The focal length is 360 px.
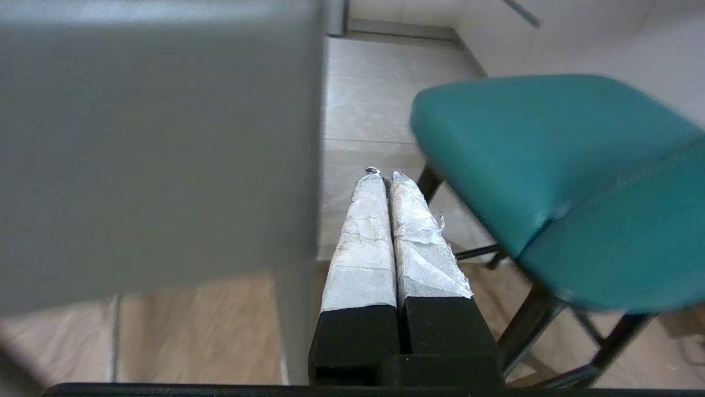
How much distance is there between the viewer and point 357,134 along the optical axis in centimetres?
147.4

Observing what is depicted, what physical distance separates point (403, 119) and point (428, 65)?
63.4 cm

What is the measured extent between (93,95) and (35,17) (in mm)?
41

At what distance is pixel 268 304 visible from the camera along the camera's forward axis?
898mm

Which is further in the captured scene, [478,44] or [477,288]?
[478,44]

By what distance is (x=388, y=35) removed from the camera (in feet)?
7.475

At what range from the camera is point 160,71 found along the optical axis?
195 mm

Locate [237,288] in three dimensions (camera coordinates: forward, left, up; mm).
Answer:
(919, 297, -221)

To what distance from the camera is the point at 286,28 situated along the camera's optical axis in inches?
7.82

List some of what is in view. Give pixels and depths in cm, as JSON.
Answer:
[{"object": "teal seat", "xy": [529, 160], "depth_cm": 39.5}]

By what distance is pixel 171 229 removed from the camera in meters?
0.284

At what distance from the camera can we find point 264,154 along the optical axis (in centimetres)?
25.7

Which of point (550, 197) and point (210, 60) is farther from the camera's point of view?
point (550, 197)

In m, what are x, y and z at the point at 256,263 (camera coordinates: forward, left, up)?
(0.351, 0.094, -0.060)

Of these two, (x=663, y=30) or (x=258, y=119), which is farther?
(x=663, y=30)

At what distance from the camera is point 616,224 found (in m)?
0.284

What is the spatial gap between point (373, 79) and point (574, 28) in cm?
91.5

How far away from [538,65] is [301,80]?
1452 millimetres
